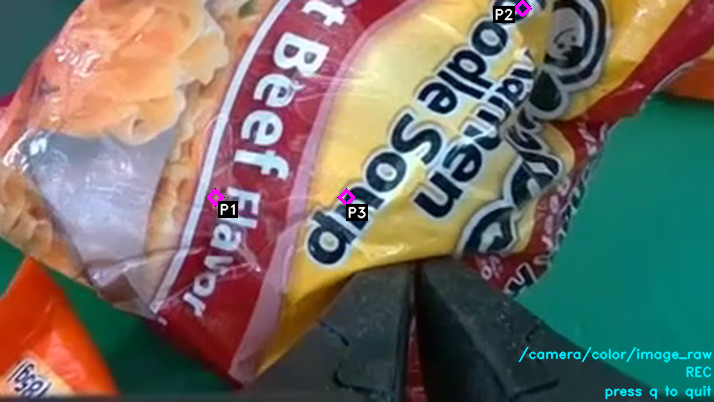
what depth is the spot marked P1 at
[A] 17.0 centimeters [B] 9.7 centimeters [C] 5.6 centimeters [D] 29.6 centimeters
B
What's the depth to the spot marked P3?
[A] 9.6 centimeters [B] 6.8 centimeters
A
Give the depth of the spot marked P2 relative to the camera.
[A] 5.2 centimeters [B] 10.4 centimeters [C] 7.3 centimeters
B
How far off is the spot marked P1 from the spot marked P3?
2.1 centimeters
